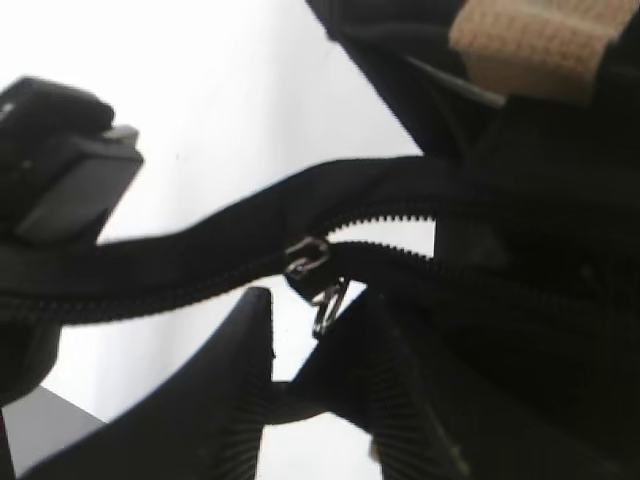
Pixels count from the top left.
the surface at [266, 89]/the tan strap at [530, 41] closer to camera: tan strap at [530, 41]
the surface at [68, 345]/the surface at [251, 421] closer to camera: surface at [251, 421]
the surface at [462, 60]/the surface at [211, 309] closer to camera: surface at [462, 60]
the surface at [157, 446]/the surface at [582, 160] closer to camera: surface at [157, 446]
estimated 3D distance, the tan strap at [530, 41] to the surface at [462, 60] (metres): 0.013
